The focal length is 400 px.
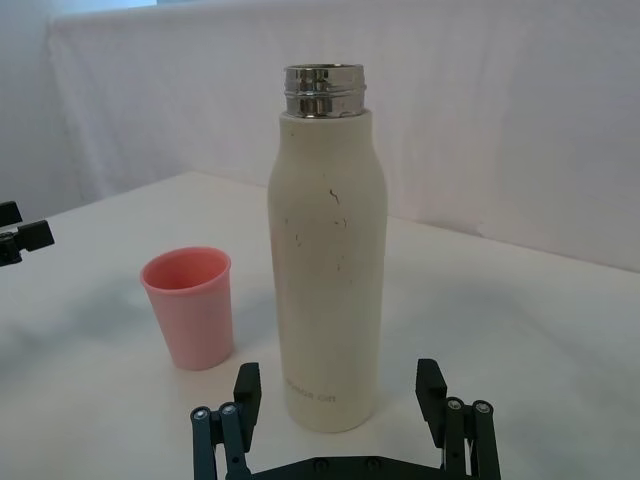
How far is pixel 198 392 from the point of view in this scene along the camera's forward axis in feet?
0.975

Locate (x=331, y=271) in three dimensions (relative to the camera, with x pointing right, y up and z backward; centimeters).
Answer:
(0.4, -1.3, -20.5)

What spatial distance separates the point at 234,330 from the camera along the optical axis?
0.362m

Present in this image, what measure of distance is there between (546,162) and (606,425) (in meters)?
0.282

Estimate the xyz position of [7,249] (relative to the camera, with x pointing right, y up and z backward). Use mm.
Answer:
(-213, -2, -263)

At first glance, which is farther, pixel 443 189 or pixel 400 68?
pixel 443 189

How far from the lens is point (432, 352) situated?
1.086ft

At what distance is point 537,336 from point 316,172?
276 millimetres

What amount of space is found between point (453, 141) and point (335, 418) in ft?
1.196

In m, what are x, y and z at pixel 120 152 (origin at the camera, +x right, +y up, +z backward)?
(-0.459, 0.213, -0.886)

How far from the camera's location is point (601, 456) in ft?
0.803

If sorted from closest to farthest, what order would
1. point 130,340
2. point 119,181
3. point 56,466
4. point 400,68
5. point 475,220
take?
point 56,466 < point 130,340 < point 400,68 < point 475,220 < point 119,181

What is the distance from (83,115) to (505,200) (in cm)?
91.4

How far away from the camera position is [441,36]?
1.436 ft

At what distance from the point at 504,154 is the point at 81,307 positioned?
1.615 feet

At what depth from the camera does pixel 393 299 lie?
15.81 inches

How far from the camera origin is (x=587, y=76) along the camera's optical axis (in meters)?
0.382

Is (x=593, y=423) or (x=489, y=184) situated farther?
(x=489, y=184)

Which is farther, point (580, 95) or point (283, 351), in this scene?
point (580, 95)

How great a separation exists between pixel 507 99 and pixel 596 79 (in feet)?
0.265

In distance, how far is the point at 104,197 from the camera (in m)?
1.007

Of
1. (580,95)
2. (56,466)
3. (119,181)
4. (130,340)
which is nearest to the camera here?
(56,466)

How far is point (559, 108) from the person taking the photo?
0.407 m
